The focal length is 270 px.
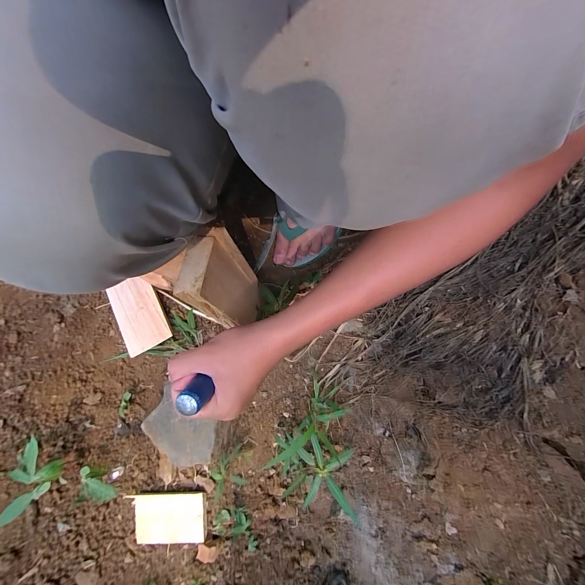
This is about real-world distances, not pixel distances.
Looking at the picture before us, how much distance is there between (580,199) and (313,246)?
34.3 centimetres

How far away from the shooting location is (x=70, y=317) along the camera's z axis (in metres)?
0.454

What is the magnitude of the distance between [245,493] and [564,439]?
42.1 cm

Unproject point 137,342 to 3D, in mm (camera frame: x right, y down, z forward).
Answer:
(-254, 83, 444)

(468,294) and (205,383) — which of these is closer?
(205,383)

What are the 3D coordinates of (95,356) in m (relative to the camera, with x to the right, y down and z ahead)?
(-0.322, 0.105, 0.441)

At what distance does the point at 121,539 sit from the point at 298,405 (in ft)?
1.083

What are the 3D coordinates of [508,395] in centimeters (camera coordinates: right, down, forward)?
(25.9, 12.3, 32.4)

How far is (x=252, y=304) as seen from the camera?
1.420ft

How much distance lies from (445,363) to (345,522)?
27.3 centimetres

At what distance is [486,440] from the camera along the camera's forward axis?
32.5 centimetres

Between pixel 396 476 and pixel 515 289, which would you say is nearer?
pixel 515 289

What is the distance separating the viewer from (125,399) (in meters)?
0.417

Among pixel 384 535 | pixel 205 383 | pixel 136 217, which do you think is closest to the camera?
pixel 136 217

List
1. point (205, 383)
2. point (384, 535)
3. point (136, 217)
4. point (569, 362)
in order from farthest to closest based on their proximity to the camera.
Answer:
1. point (384, 535)
2. point (569, 362)
3. point (205, 383)
4. point (136, 217)

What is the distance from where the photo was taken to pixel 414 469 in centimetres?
36.9

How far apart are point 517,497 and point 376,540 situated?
189mm

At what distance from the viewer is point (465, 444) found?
13.04 inches

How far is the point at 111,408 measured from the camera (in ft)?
1.378

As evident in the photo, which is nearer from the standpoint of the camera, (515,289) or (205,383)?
(205,383)

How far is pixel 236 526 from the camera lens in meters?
0.387

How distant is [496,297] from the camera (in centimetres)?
34.8

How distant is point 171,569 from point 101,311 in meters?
0.415
